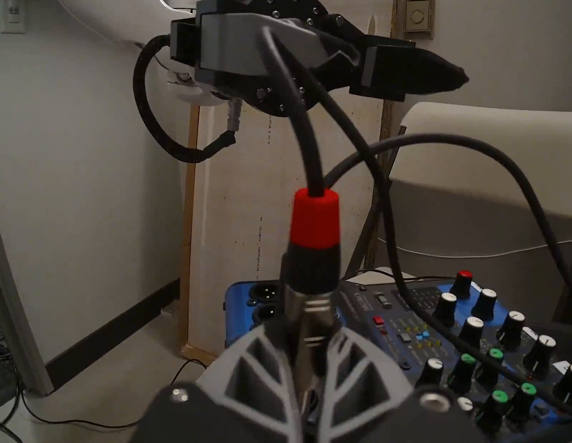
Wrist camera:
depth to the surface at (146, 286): 139.6 cm.
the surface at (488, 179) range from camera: 72.5 cm.
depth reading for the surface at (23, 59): 83.8 cm.
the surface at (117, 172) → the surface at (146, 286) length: 47.6 cm.
